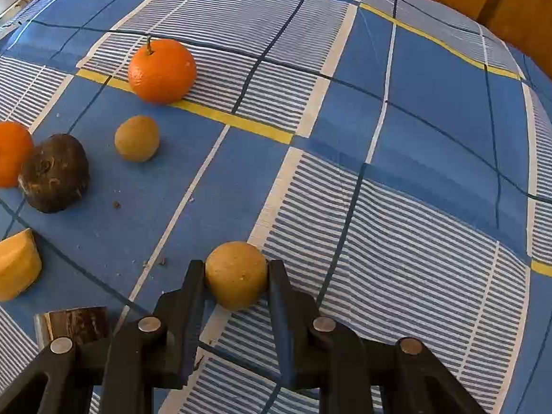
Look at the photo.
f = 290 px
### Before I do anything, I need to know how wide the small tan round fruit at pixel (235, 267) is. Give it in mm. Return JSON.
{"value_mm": 24}

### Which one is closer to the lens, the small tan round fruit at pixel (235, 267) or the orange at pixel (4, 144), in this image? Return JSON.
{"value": "small tan round fruit"}

